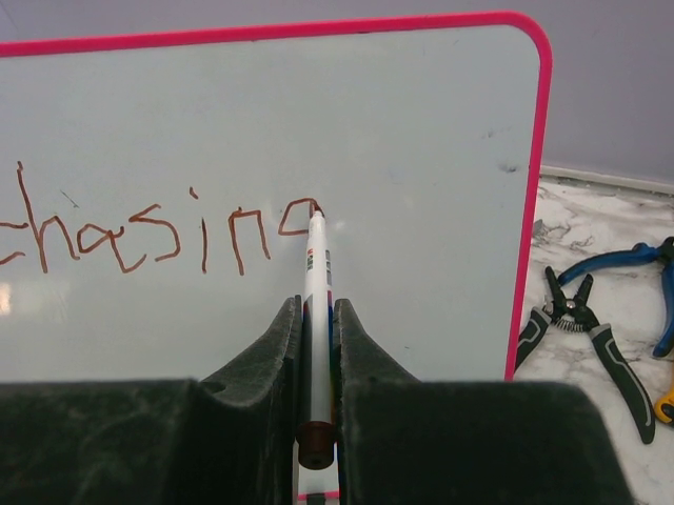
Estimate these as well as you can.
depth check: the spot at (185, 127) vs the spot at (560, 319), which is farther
The spot at (560, 319) is the more distant one.
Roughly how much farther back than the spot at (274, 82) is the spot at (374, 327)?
About 5.4 centimeters.
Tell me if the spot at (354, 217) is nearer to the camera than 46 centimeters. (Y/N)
Y
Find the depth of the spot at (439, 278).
Approximately 22.6 centimeters.
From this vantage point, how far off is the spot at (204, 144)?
I'd say 19.3 centimeters.
